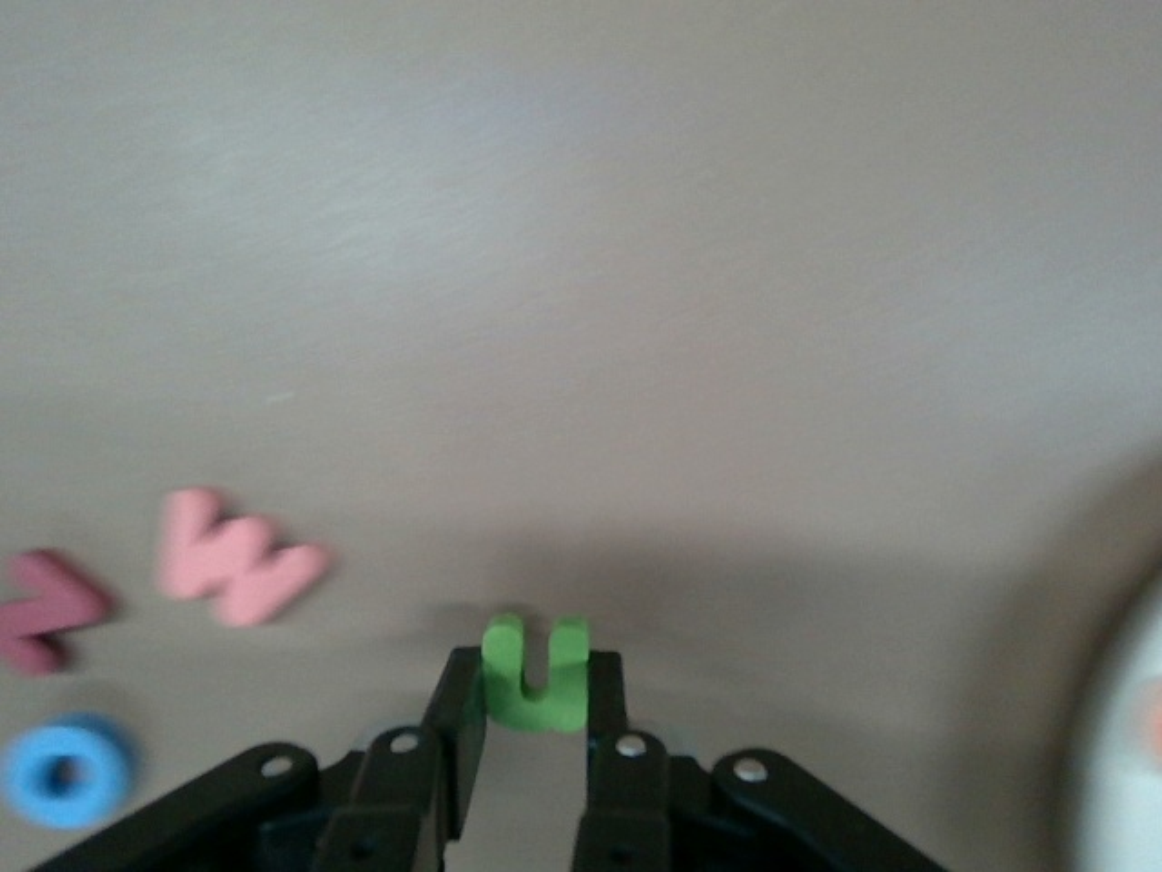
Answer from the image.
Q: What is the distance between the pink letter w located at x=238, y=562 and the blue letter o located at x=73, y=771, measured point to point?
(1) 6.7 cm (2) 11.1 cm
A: (1) 6.7 cm
